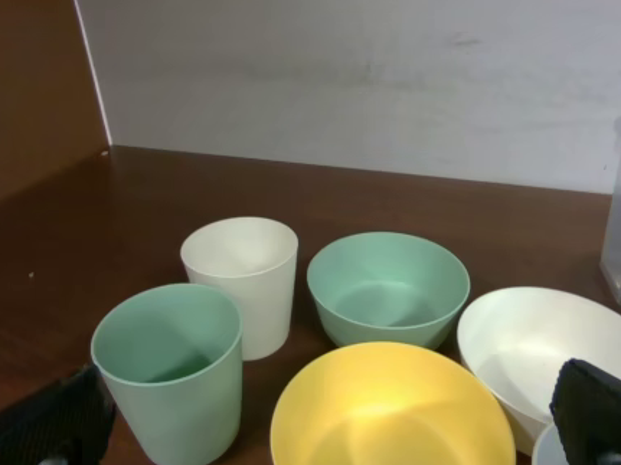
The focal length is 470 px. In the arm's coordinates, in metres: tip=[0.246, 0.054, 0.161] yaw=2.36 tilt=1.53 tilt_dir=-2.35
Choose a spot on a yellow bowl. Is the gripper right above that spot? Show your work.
Yellow bowl: pixel (388, 416)
Going straight down, the gripper lands: below the picture
Offset right in the picture ≈ 0.032 m
Offset up in the picture ≈ 0.127 m
Picture right, in the arm's axes = (cos(yaw), sin(yaw)) = (cos(2.36), sin(2.36)) = (-0.710, 0.704)
Picture up, in the arm's axes = (-sin(yaw), cos(yaw)) = (-0.704, -0.710)
Move = offset right · picture right + offset up · picture up = 0.032 · (-0.710, 0.704) + 0.127 · (-0.704, -0.710) = (-0.112, -0.068) m
Goal = tip + move = (0.246, 0.054) + (-0.112, -0.068) = (0.134, -0.014) m
Length of the move = √((-0.112)² + (-0.068)²) = 0.131 m
Lined up (within 0.02 m)? 0.131 ≥ 0.02, so no
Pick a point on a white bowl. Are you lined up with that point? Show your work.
White bowl: pixel (529, 327)
Going straight down, the gripper lands: below the picture
Offset right in the picture ≈ 0.141 m
Offset up in the picture ≈ 0.196 m
Picture right, in the arm's axes = (cos(yaw), sin(yaw)) = (cos(2.36), sin(2.36)) = (-0.710, 0.704)
Picture up, in the arm's axes = (-sin(yaw), cos(yaw)) = (-0.704, -0.710)
Move = offset right · picture right + offset up · picture up = 0.141 · (-0.710, 0.704) + 0.196 · (-0.704, -0.710) = (-0.238, -0.040) m
Goal = tip + move = (0.246, 0.054) + (-0.238, -0.040) = (0.008, 0.014) m
Length of the move = √((-0.238)² + (-0.040)²) = 0.241 m
Lined up (within 0.02 m)? 0.241 ≥ 0.02, so no
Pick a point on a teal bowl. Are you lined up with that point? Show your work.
Teal bowl: pixel (388, 281)
Going straight down, the gripper lands: below the picture
Offset right in the picture ≈ 0.044 m
Offset up in the picture ≈ 0.268 m
Picture right, in the arm's axes = (cos(yaw), sin(yaw)) = (cos(2.36), sin(2.36)) = (-0.710, 0.704)
Picture up, in the arm's axes = (-sin(yaw), cos(yaw)) = (-0.704, -0.710)
Move = offset right · picture right + offset up · picture up = 0.044 · (-0.710, 0.704) + 0.268 · (-0.704, -0.710) = (-0.220, -0.159) m
Goal = tip + move = (0.246, 0.054) + (-0.220, -0.159) = (0.026, -0.105) m
Length of the move = √((-0.220)² + (-0.159)²) = 0.271 m
Lined up (within 0.02 m)? 0.271 ≥ 0.02, so no
